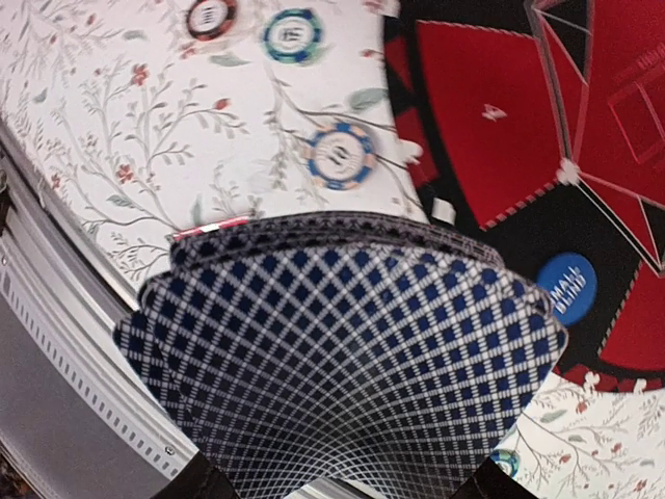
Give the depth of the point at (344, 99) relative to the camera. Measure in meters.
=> approx. 0.202 meters
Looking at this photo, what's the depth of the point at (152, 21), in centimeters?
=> approx. 21.0 centimeters
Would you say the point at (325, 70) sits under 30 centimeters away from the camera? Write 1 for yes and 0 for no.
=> 1
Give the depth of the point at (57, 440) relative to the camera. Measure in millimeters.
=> approx. 319 millimeters
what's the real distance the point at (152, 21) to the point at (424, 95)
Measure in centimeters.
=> approx. 21.3 centimeters
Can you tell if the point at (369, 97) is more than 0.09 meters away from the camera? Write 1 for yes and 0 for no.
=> 1
